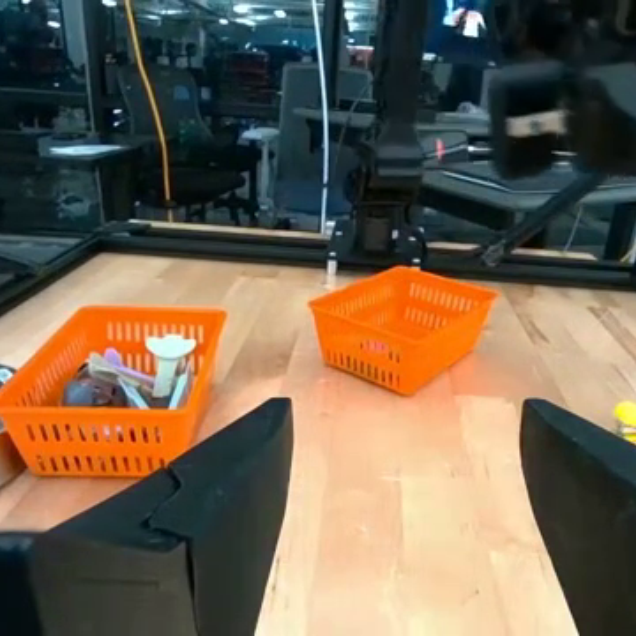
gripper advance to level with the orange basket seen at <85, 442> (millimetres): 190
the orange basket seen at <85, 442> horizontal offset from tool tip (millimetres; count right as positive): -165
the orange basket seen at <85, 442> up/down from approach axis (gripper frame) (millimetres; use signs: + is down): 122
